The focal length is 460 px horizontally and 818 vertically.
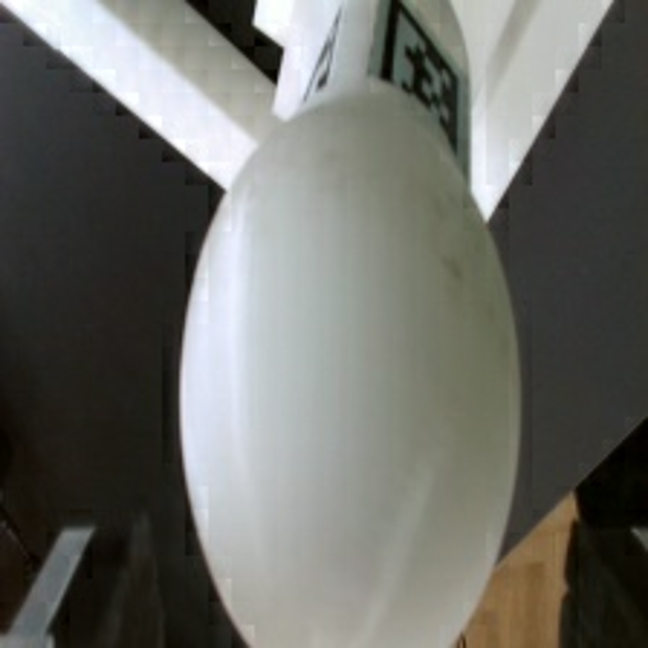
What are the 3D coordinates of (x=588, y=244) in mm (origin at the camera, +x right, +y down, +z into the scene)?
(129, -21, 228)

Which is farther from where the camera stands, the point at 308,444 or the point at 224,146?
the point at 224,146

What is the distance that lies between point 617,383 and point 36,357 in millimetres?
358

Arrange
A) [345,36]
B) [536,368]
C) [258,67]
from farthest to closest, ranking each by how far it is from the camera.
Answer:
[536,368], [258,67], [345,36]

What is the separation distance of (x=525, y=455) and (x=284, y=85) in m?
0.23

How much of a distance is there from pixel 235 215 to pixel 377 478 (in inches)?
1.27

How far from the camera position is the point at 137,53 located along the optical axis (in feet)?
0.57

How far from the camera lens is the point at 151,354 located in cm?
28.7

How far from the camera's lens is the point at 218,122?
18.1 centimetres

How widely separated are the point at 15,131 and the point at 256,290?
22.4 centimetres

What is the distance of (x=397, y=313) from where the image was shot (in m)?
0.07

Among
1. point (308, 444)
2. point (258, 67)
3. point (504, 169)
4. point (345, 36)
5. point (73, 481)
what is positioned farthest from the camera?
point (73, 481)

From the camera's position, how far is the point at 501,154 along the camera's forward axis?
17.9 centimetres

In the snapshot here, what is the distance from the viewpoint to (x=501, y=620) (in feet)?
4.94

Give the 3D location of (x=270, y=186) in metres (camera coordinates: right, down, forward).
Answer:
(-0.009, -0.012, 0.072)

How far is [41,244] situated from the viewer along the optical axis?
0.26m

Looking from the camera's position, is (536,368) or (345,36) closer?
(345,36)

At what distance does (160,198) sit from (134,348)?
7.5 centimetres

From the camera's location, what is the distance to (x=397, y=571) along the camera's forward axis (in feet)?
0.22

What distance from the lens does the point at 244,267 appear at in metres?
0.07

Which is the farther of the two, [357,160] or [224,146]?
[224,146]

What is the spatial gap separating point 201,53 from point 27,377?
211 millimetres

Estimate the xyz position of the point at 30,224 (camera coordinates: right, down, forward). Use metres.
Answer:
(-0.165, -0.030, 0.254)
